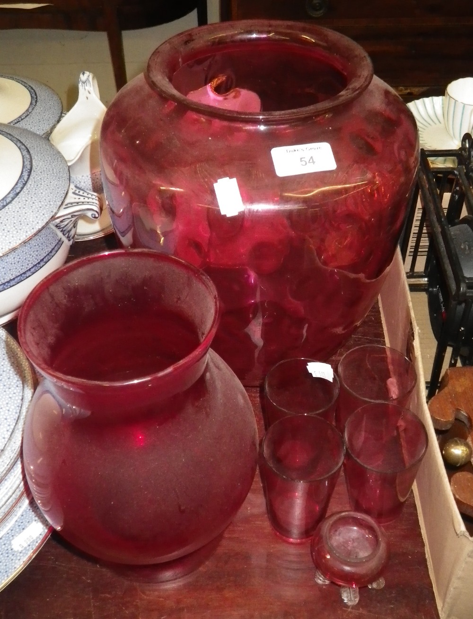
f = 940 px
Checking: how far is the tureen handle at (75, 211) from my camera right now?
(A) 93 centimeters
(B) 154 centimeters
A
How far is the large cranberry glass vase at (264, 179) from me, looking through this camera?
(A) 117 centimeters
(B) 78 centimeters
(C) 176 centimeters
B
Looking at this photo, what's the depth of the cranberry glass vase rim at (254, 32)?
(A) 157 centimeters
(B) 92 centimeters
B
